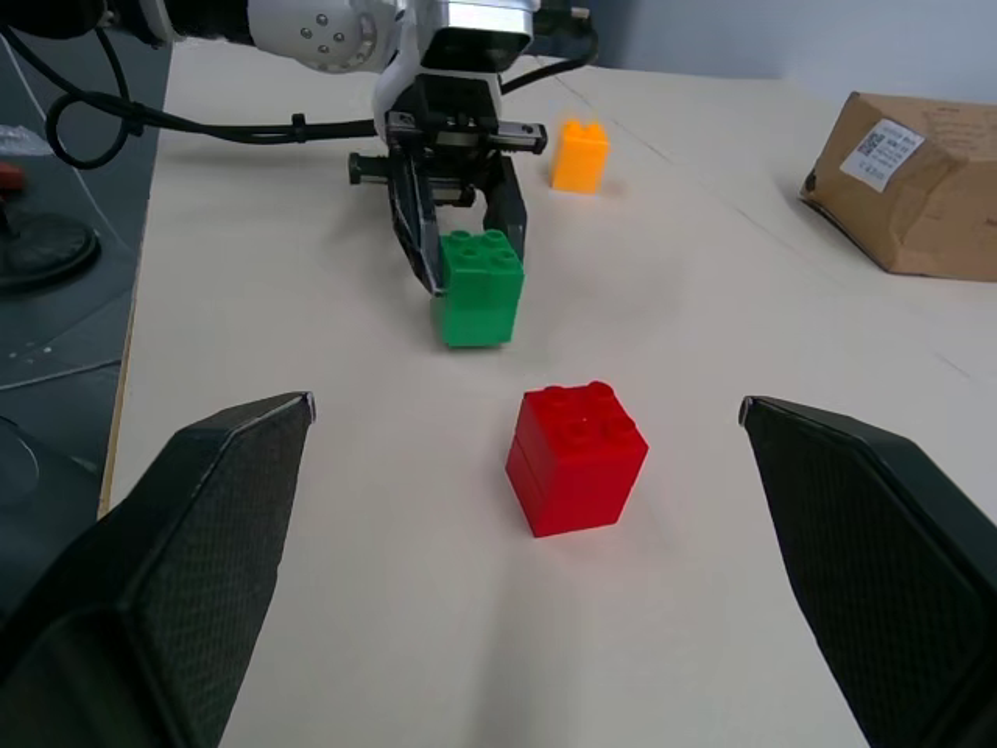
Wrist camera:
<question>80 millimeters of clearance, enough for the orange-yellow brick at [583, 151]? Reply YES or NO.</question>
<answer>YES</answer>
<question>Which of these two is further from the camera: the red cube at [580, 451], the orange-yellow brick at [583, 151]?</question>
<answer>The more distant is the orange-yellow brick.</answer>
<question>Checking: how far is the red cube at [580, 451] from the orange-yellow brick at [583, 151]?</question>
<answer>Just about 0.290 meters.</answer>
